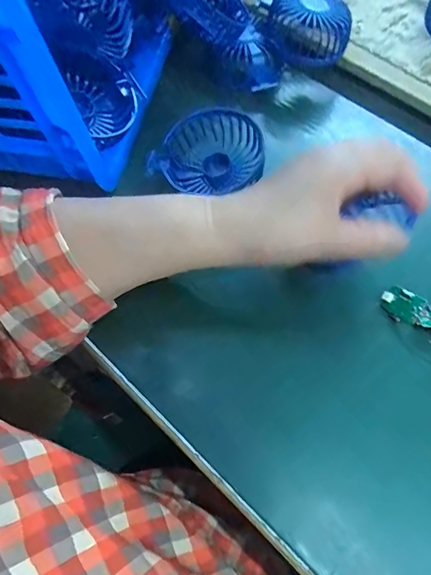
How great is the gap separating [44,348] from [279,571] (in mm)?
281

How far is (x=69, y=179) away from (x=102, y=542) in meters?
0.291

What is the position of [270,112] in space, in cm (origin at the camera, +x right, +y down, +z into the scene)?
(6.1, -19.0, 44.5)

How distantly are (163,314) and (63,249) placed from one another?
104 millimetres

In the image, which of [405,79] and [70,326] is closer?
[70,326]

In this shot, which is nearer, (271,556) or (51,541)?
(51,541)

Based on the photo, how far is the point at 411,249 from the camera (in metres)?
0.337

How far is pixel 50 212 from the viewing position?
0.263 metres

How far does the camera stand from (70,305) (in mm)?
277

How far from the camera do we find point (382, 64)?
42.2 cm

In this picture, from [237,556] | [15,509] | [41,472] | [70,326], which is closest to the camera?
[15,509]

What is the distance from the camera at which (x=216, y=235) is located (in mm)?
256

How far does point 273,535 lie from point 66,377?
520 millimetres

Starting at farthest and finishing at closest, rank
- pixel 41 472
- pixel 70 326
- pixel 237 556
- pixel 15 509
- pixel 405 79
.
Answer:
pixel 405 79 → pixel 237 556 → pixel 70 326 → pixel 41 472 → pixel 15 509

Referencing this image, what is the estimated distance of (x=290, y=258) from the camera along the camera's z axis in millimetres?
255

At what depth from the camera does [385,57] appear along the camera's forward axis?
427 mm

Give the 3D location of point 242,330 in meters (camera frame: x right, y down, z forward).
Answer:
(0.025, 0.040, 0.358)

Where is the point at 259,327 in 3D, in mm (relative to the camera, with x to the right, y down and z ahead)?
(40, 37, 358)

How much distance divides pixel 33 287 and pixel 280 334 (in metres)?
0.206

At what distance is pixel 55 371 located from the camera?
65.8 cm

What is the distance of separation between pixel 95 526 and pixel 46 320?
0.141 meters

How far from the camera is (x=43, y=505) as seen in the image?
23.5cm

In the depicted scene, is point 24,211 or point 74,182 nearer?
point 24,211
